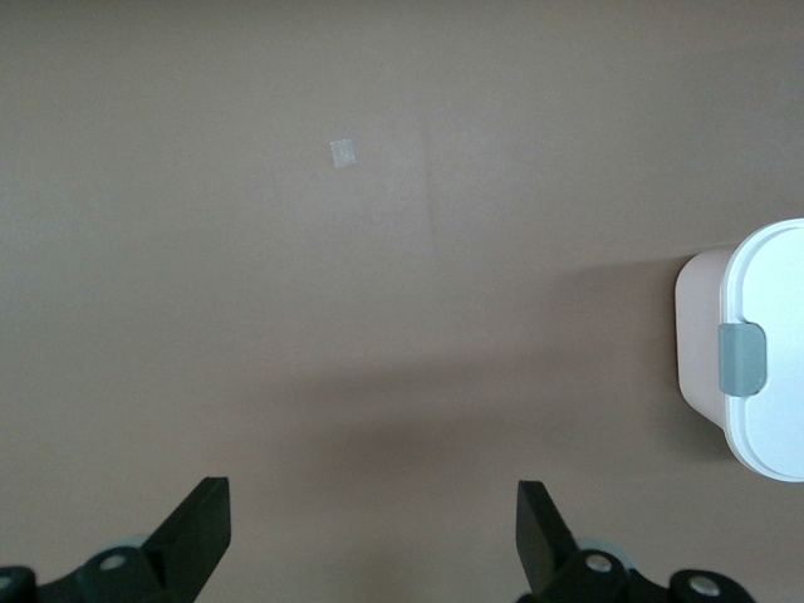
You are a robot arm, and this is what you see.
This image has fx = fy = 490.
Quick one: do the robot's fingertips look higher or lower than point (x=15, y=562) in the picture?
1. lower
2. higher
2
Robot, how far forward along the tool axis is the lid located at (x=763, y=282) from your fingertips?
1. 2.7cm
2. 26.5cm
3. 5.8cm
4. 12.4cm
2
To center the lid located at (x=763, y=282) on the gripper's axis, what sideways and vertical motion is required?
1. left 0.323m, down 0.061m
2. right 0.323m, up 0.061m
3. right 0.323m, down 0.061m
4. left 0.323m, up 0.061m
2
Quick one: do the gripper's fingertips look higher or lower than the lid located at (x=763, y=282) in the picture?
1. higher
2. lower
2
